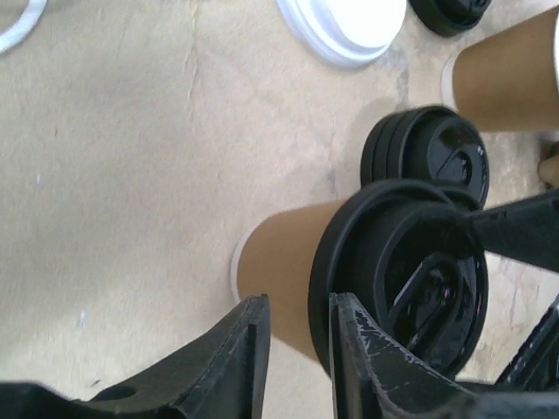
[request] If your eyes travel down the frame, which of the brown cup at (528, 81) or the black lid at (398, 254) is the final one they meet?
[reply] the black lid
[request] Cropping steadily from the left border, which object starts losing pixels first: the brown cup or the black lid?
[reply] the black lid
[request] From the camera's view, to which side is the brown cup displaced from the gripper, right or left?
[reply] right
[request] Calling sorted(objects, key=lambda o: o.y) on pixel coordinates with y pointing down, which is first, the black lid or the brown cup?
[reply] the brown cup
[request] Suppose the lens is sharp at the distance of the black lid. Is the brown cup blurry from being in front of the focus or behind the focus?
[reply] behind the focus
[request] Of the brown cup and the black lid, is the brown cup the one that isn't nearer the camera?
[reply] yes
